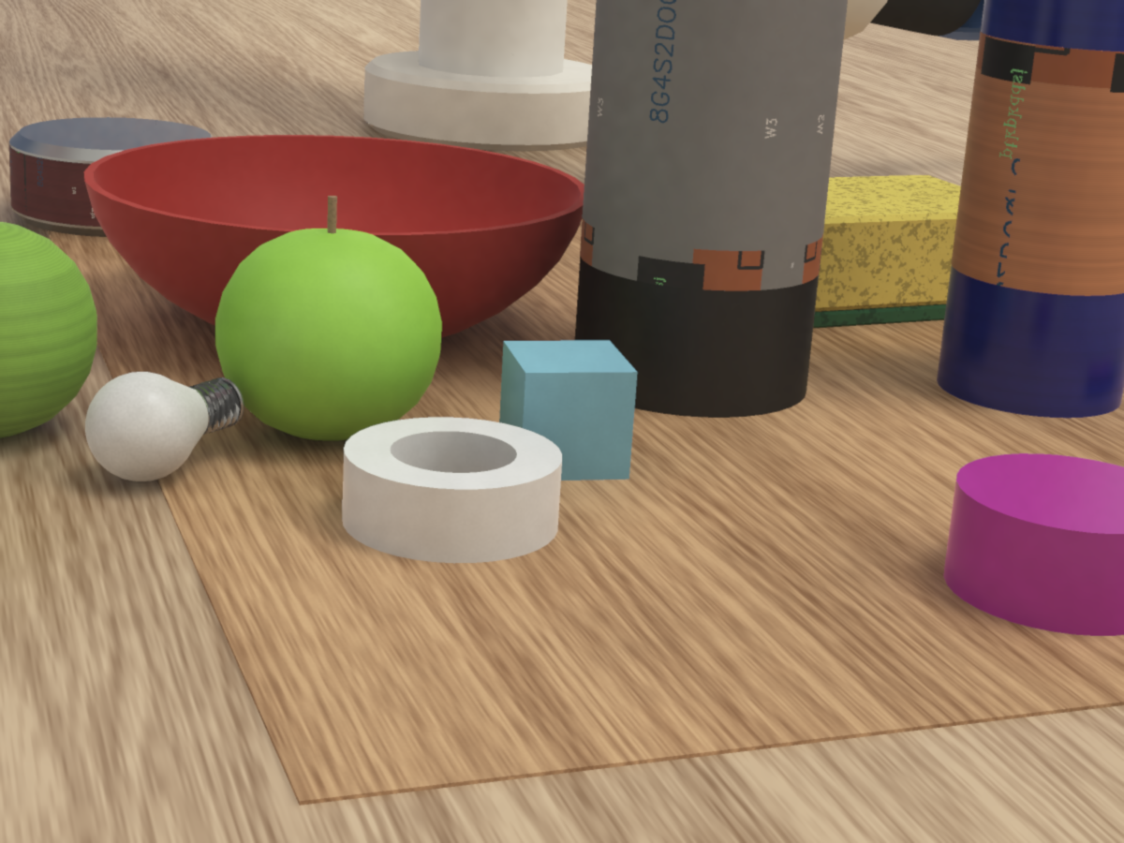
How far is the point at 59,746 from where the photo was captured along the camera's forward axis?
364mm

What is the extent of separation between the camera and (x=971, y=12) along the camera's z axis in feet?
2.955

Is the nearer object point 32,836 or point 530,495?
point 32,836

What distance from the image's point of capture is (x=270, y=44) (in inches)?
53.21

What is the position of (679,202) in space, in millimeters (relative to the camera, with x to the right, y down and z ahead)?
(35, -65, 562)

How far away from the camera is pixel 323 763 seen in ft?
1.186

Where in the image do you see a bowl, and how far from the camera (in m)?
(366, 202), 0.720 m

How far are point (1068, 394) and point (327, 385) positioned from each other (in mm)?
240

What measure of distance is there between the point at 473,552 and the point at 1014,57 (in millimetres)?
244

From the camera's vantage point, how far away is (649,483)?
52.2 centimetres

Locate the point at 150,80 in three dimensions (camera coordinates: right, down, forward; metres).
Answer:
(-0.251, -0.208, 1.161)

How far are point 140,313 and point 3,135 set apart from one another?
0.350 m

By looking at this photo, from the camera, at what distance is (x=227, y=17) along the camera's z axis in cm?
149.0

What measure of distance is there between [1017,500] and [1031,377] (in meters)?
0.158

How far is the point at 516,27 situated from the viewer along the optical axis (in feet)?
3.311

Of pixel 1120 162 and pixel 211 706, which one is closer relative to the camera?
pixel 211 706

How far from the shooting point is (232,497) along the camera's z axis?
1.616ft

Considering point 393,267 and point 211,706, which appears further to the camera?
point 393,267
